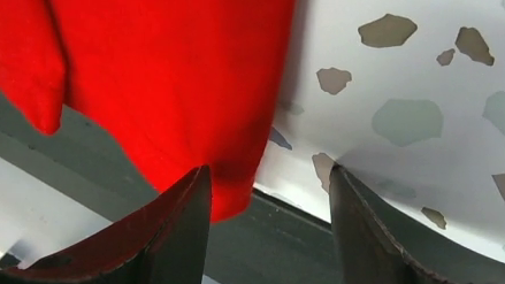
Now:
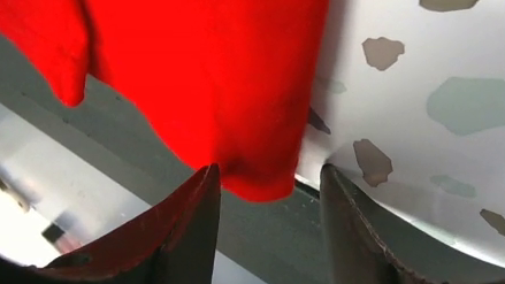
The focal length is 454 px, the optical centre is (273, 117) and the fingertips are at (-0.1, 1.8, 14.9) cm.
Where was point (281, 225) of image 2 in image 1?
[249, 235]
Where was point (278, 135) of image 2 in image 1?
[246, 152]
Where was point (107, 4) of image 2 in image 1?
[84, 40]
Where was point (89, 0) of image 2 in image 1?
[65, 37]
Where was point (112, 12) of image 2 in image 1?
[89, 47]
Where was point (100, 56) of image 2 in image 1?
[75, 86]
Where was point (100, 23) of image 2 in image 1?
[77, 57]
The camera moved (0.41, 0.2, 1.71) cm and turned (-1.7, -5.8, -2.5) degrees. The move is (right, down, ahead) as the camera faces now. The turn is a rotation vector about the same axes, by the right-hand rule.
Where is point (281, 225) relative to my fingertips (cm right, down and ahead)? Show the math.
In image 1: (249, 235)
Lens distortion: small
Without the rotation = (249, 235) rotated by (1.7, 5.8, 2.5) degrees = (290, 220)
Parallax in x = 290 - 281 = 9 px, too small to triangulate
Depth ≈ 19.2 cm
Right of the camera = (x - centre x) × depth / focal length = (281 - 273) × 19.2 / 454 = 0.3 cm
Down from the camera = (y - centre y) × depth / focal length = (225 - 117) × 19.2 / 454 = 4.6 cm
Offset = (right, down, depth) - fingertips = (0.3, 4.6, 19.2) - (-0.1, 1.8, 14.9) = (0.4, 2.8, 4.3) cm
Would closing now pinch that exact spot? no
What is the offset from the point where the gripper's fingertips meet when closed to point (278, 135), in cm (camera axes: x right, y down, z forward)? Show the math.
In image 1: (246, 152)
Lens distortion: small, but the shift is too small to rely on once the turn is undone
Depth ≈ 13.0 cm
Right of the camera = (x - centre x) × depth / focal length = (278 - 273) × 13.0 / 454 = 0.1 cm
Down from the camera = (y - centre y) × depth / focal length = (135 - 117) × 13.0 / 454 = 0.5 cm
Offset = (right, down, depth) - fingertips = (0.1, 0.5, 13.0) - (-0.1, 1.8, 14.9) = (0.2, -1.3, -1.9) cm
Would closing now pinch that exact spot? no
